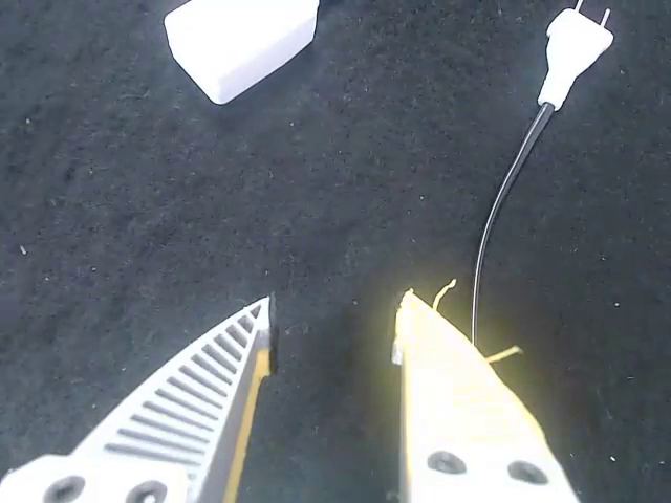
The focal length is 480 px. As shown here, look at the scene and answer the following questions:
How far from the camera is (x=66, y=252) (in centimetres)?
15.9

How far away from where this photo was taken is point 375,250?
170 millimetres

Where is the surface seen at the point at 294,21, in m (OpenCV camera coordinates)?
(-0.011, -0.080, 0.170)

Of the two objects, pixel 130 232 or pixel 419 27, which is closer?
pixel 130 232

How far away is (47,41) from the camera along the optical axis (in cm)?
17.6

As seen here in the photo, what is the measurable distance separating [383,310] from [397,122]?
72mm

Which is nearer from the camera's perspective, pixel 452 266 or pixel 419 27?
pixel 452 266

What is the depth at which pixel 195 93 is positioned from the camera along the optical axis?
0.176 metres

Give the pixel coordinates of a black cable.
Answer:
(501, 196)

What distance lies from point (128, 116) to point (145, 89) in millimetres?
12

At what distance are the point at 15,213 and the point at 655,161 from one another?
0.777ft

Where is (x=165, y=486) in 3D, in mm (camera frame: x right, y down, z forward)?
(-22, 34, 68)

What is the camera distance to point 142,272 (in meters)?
0.160

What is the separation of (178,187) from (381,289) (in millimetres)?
80

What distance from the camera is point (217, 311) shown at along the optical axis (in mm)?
159

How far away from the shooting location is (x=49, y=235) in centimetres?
16.0

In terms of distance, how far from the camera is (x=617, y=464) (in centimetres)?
16.1
